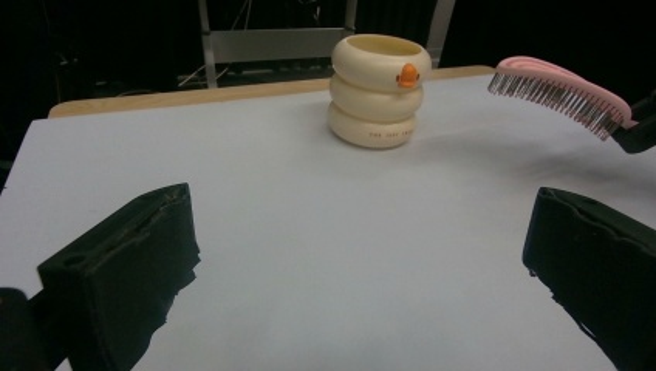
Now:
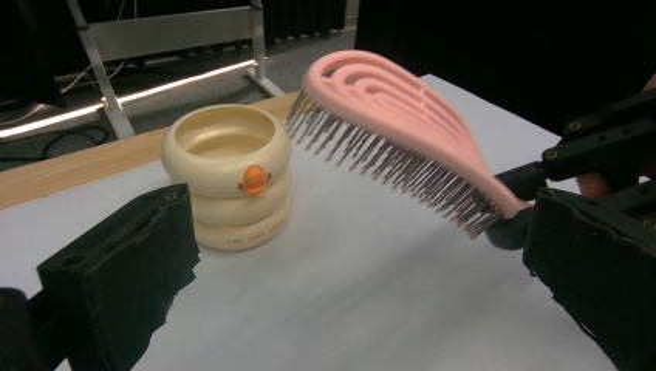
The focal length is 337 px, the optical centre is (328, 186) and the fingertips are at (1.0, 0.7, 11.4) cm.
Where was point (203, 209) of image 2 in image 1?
[358, 100]
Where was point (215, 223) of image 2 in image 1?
[364, 115]
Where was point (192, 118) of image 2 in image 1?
[354, 38]
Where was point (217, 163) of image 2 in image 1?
[382, 57]
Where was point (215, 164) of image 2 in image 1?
[380, 58]
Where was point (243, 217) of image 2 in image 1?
[388, 112]
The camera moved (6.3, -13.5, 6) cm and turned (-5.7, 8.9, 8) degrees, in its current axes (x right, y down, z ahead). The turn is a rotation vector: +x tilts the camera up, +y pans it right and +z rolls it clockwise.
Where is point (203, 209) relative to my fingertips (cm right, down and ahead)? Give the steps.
In image 1: (358, 100)
Lens distortion: small
Without the rotation = (358, 100) rotated by (5.7, -8.9, -8) degrees = (291, 63)
Parallax in y = 63 - 209 = -146 px
Pixels from centre = 63 - 186 = -123 px
Depth = (focal length · move down - pixels from centre · move ahead) / parallax = (337 · (-13.5) - (-123) · 6) / (-146) = (-4549.5 - (-738)) / (-146) = -3811.5 / (-146) = 26.1 cm
Right of the camera = (x - centre x) · depth / focal length = (203 - 328) · 26.1 / 337 = -9.7 cm
Down from the camera = (y - centre y) · depth / focal length = (209 - 186) · 26.1 / 337 = 1.8 cm
From the fingertips = (right, down, depth) - fingertips = (-9.7, 1.8, 26.1) - (1.0, 0.7, 11.4) = (-10.7, 1.1, 14.7) cm
Between the fingers? no
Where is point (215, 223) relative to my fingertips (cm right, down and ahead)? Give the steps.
In image 1: (364, 115)
Lens distortion: small
Without the rotation = (364, 115) rotated by (5.7, -8.9, -8) degrees = (299, 79)
Parallax in y = 79 - 223 = -144 px
Pixels from centre = 79 - 186 = -107 px
Depth = (focal length · move down - pixels from centre · move ahead) / parallax = (337 · (-13.5) - (-107) · 6) / (-144) = (-4549.5 - (-642)) / (-144) = -3907.5 / (-144) = 27.1 cm
Right of the camera = (x - centre x) · depth / focal length = (215 - 328) · 27.1 / 337 = -9.1 cm
Down from the camera = (y - centre y) · depth / focal length = (223 - 186) · 27.1 / 337 = 3.0 cm
From the fingertips = (right, down, depth) - fingertips = (-9.1, 3.0, 27.1) - (1.0, 0.7, 11.4) = (-10.1, 2.3, 15.7) cm
Between the fingers? no
